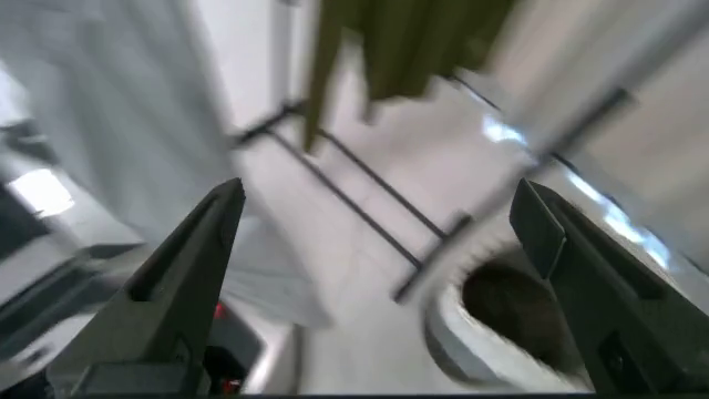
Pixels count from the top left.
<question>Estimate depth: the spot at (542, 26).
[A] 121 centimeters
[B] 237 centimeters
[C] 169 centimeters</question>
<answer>[A] 121 centimeters</answer>
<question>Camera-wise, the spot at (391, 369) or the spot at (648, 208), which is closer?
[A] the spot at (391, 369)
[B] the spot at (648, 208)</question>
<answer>[A] the spot at (391, 369)</answer>
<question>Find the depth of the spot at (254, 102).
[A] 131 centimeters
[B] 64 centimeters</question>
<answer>[A] 131 centimeters</answer>
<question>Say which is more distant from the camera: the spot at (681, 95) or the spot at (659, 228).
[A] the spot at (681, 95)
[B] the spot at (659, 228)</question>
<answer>[B] the spot at (659, 228)</answer>
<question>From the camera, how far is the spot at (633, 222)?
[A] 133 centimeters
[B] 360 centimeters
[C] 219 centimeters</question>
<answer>[A] 133 centimeters</answer>
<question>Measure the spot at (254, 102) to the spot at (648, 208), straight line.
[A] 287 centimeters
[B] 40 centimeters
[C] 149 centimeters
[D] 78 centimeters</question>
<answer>[C] 149 centimeters</answer>
